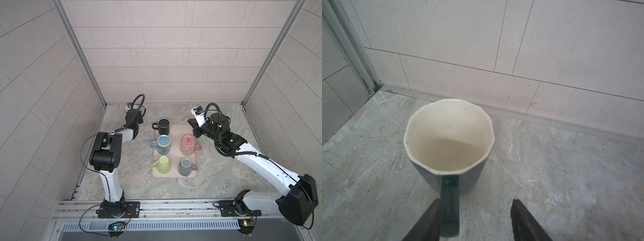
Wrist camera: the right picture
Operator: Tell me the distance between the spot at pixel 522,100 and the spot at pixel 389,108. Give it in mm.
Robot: 298 mm
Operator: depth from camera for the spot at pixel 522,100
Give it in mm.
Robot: 324 mm
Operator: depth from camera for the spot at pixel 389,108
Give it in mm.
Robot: 283 mm
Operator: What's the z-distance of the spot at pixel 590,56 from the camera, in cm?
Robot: 24.5 cm
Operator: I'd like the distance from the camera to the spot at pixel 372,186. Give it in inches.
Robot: 7.3 in
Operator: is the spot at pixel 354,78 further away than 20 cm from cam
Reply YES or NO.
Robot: YES
